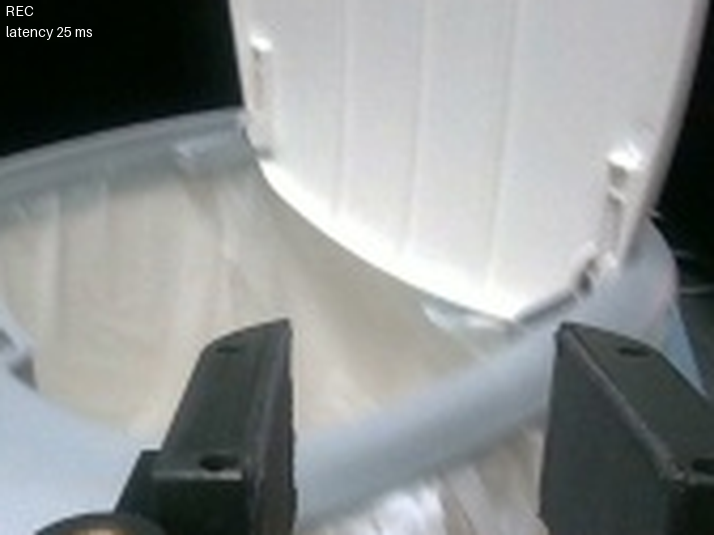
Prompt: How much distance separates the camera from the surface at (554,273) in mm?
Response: Approx. 235 millimeters

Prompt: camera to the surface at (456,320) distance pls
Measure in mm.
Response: Approx. 263 millimeters

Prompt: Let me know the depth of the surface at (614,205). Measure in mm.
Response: Approx. 215 millimeters

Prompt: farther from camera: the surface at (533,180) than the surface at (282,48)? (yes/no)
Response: No

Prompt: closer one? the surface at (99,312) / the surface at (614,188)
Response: The surface at (614,188)

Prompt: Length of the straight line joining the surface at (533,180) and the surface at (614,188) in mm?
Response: Approx. 26 millimeters

